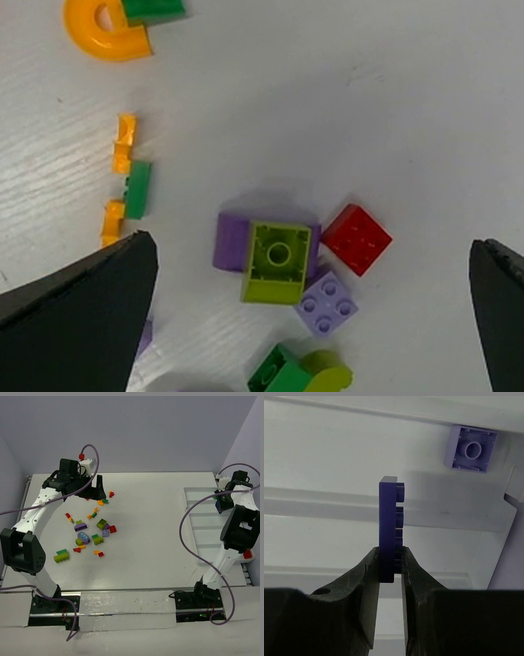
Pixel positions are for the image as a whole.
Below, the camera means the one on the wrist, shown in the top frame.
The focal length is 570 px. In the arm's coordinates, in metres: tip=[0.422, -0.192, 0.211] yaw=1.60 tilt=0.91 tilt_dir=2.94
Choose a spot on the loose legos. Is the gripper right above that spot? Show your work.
Loose legos: pixel (276, 258)
Spot straight below the gripper: (233, 206)
Gap right in the image ≈ 0.020 m
Gap up in the image ≈ -0.027 m
Image right, in the arm's axes = (cos(yaw), sin(yaw)) = (cos(1.60), sin(1.60)) = (-0.029, 1.000)
Image up, in the arm's axes = (-sin(yaw), cos(yaw)) = (-1.000, -0.029)
Move = gap right * image right + gap up * image up = 0.020 * (-0.029, 1.000) + (-0.027) * (-1.000, -0.029) = (0.026, 0.021) m
Goal = tip + move = (0.422, -0.192) + (0.026, 0.021) = (0.448, -0.171) m
Distance to move = sqrt(0.026^2 + 0.021^2) = 0.033 m
Lined up (within 0.02 m)? 0.033 >= 0.02, so no
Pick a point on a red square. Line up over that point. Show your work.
Red square: pixel (358, 239)
Spot straight below the gripper: (233, 206)
Gap right in the image ≈ 0.073 m
Gap up in the image ≈ -0.019 m
Image right, in the arm's axes = (cos(yaw), sin(yaw)) = (cos(1.60), sin(1.60)) = (-0.029, 1.000)
Image up, in the arm's axes = (-sin(yaw), cos(yaw)) = (-1.000, -0.029)
Move = gap right * image right + gap up * image up = 0.073 * (-0.029, 1.000) + (-0.019) * (-1.000, -0.029) = (0.017, 0.074) m
Goal = tip + move = (0.422, -0.192) + (0.017, 0.074) = (0.439, -0.118) m
Distance to move = sqrt(0.017^2 + 0.074^2) = 0.076 m
Lined up to begin with (within 0.02 m)? 0.076 >= 0.02, so no
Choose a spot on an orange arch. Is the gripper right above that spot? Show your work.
Orange arch: pixel (106, 19)
Spot straight below the gripper: (233, 206)
Gap right in the image ≈ -0.072 m
Gap up in the image ≈ 0.104 m
Image right, in the arm's axes = (cos(yaw), sin(yaw)) = (cos(1.60), sin(1.60)) = (-0.029, 1.000)
Image up, in the arm's axes = (-sin(yaw), cos(yaw)) = (-1.000, -0.029)
Move = gap right * image right + gap up * image up = -0.072 * (-0.029, 1.000) + 0.104 * (-1.000, -0.029) = (-0.102, -0.075) m
Goal = tip + move = (0.422, -0.192) + (-0.102, -0.075) = (0.320, -0.267) m
Distance to move = sqrt((-0.102)^2 + (-0.075)^2) = 0.127 m
Lined up (within 0.02 m)? 0.127 >= 0.02, so no
